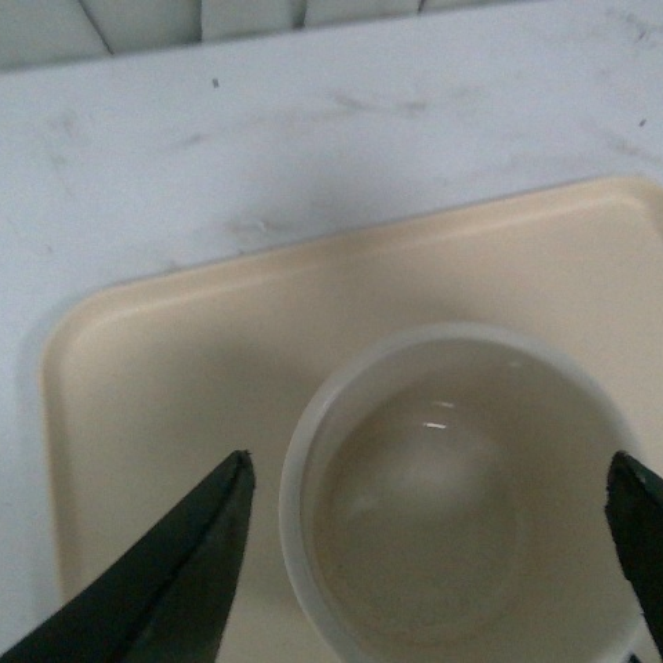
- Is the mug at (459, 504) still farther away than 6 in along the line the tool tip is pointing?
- no
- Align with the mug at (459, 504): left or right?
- right
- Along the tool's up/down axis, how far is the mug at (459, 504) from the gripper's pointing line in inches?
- down by 3.6 in
